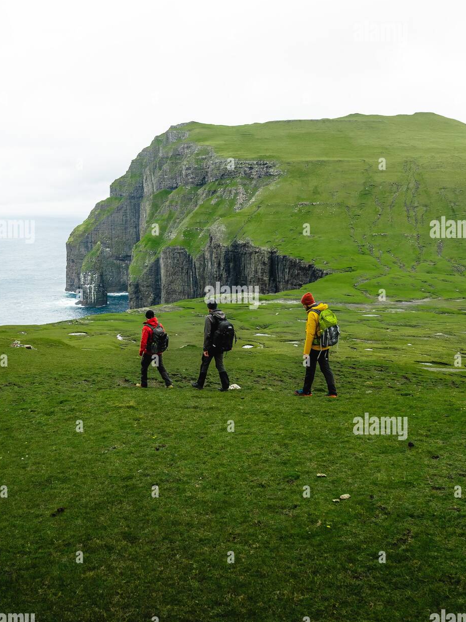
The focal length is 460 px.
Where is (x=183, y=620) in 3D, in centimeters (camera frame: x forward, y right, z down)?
(838, -90, 570)

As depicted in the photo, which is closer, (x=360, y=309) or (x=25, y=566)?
(x=25, y=566)

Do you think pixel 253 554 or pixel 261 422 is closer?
pixel 253 554

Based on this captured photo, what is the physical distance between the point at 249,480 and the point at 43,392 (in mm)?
13407

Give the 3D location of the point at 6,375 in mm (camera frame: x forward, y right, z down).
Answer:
(25413, -12544, 3579)

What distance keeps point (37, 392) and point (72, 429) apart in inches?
240

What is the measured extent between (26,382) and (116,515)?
15.1 meters

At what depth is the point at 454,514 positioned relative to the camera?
36.2 feet

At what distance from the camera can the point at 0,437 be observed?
16.6m

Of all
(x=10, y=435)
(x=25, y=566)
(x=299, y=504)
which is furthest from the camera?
(x=10, y=435)

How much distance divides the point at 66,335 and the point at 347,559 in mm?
41340

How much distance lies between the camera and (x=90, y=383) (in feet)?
80.6

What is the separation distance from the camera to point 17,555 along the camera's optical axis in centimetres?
1003

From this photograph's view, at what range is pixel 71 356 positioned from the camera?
31707 mm

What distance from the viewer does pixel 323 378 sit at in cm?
2647

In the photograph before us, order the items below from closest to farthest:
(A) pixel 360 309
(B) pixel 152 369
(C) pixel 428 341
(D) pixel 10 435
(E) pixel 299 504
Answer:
(E) pixel 299 504 → (D) pixel 10 435 → (B) pixel 152 369 → (C) pixel 428 341 → (A) pixel 360 309

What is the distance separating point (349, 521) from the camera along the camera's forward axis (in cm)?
1102

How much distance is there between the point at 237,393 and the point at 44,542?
12600mm

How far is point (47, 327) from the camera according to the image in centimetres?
5384

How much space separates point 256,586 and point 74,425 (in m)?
11.0

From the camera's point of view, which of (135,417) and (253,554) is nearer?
(253,554)

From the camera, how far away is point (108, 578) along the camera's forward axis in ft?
30.8

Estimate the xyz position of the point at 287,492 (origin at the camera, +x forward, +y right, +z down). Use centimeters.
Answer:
(1247, 149, 496)
